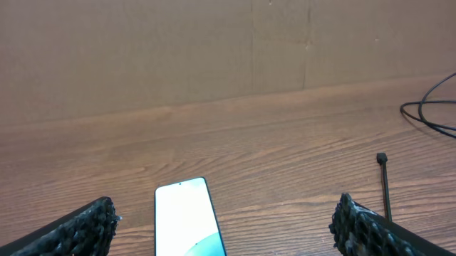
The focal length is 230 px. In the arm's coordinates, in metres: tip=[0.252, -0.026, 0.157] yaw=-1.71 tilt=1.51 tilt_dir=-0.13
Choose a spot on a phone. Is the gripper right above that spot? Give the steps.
Phone: pixel (187, 230)
Where the gripper would land: below the picture
Offset right in the picture ≈ -0.057 m
Offset up in the picture ≈ 0.109 m
Picture right, in the arm's axes = (cos(yaw), sin(yaw)) = (cos(-1.71), sin(-1.71)) = (-0.139, -0.990)
Picture up, in the arm's axes = (-sin(yaw), cos(yaw)) = (0.990, -0.139)
Move = offset right × picture right + offset up × picture up = -0.057 × (-0.139, -0.990) + 0.109 × (0.990, -0.139) = (0.116, 0.041) m
New position = tip + move = (0.252, -0.026) + (0.116, 0.041) = (0.368, 0.015) m
Length of the move = √(0.116² + 0.041²) = 0.123 m
Lined up (within 0.02 m)? 0.123 ≥ 0.02, so no
